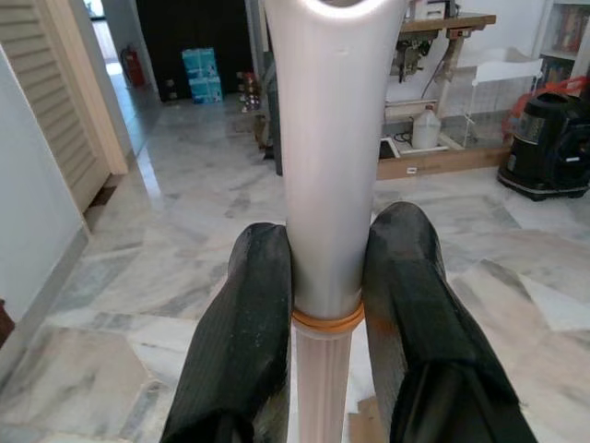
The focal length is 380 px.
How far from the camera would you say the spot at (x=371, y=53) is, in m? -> roughly 0.065 m
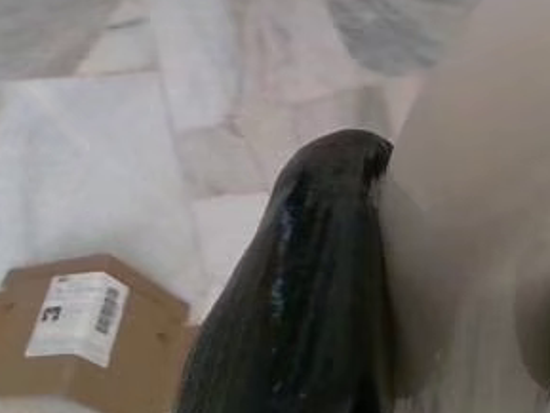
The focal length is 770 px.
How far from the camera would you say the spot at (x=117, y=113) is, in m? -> roughly 1.034 m
